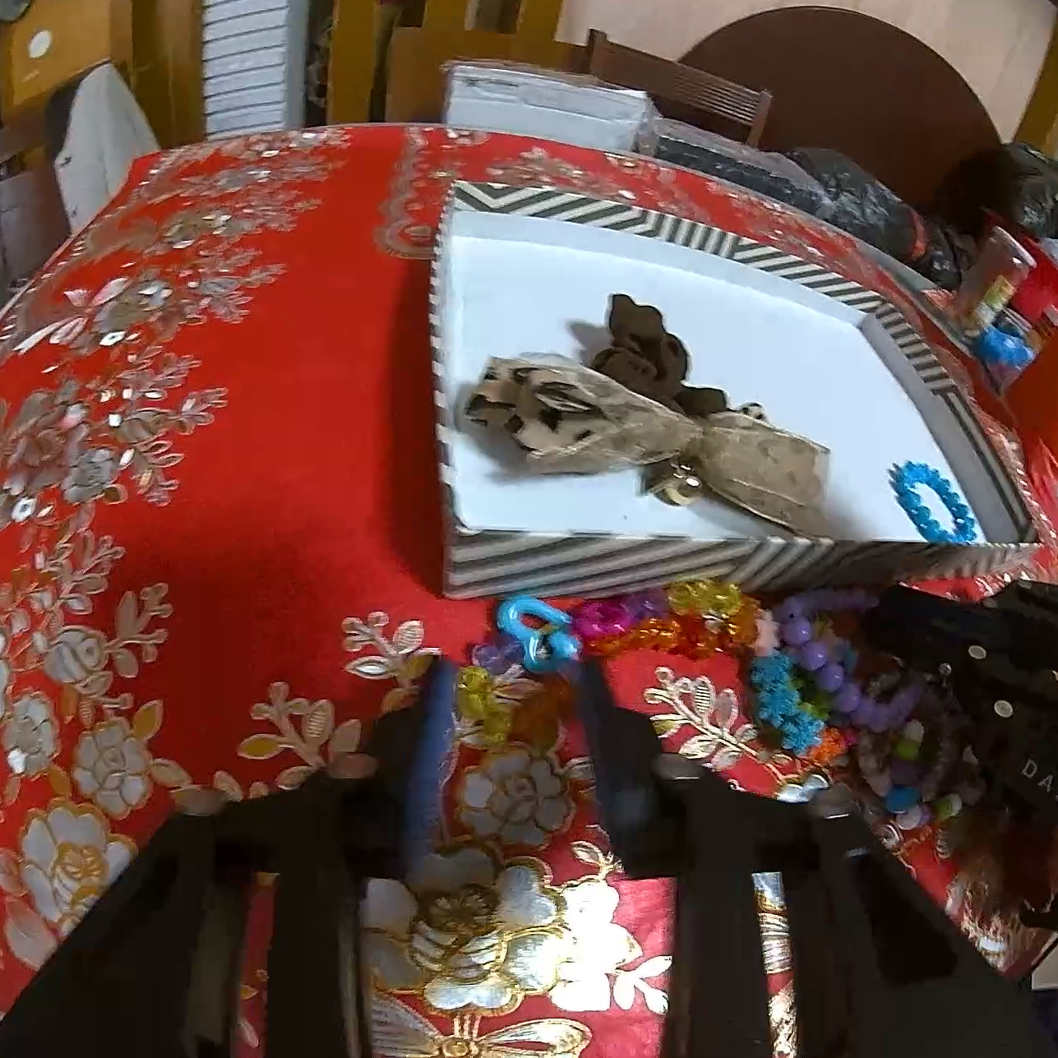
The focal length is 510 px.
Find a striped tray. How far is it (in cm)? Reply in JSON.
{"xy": [487, 558], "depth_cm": 11.9}
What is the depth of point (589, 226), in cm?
25.1
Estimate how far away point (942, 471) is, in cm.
23.4
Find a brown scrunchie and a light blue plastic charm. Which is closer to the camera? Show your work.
Brown scrunchie: pixel (647, 358), depth ≈ 18.4 cm
Light blue plastic charm: pixel (547, 648), depth ≈ 13.4 cm
Compare the depths: 13.4 < 18.4
Closer: light blue plastic charm
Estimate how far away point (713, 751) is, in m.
0.130
